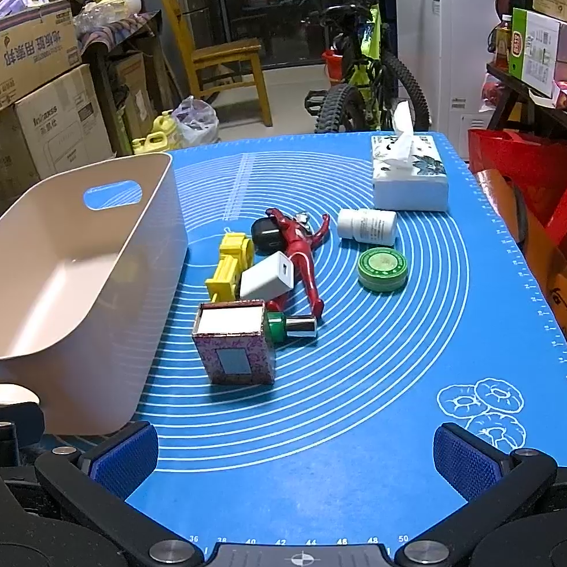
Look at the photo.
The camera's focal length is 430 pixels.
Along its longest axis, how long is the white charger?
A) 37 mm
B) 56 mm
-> B)
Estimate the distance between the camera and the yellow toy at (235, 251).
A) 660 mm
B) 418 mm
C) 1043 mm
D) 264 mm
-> B)
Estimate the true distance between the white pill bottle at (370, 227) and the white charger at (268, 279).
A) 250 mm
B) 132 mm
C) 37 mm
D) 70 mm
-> B)
